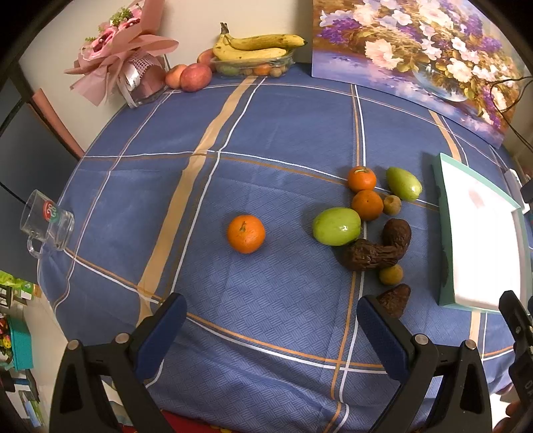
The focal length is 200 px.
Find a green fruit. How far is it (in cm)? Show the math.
Location: (337, 226)
Edge pixels: (336, 207), (336, 245)
Size in pixels = 245 - 207 = 38 px
Physical size ≈ 3.7 cm
Depth = focal length × physical size / size in pixels = 200 × 3.7 / 38 = 19.5 cm
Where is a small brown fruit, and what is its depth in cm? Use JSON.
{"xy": [391, 202], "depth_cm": 20.2}
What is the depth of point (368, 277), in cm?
19.2
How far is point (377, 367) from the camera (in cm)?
15.3
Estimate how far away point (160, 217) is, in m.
0.237
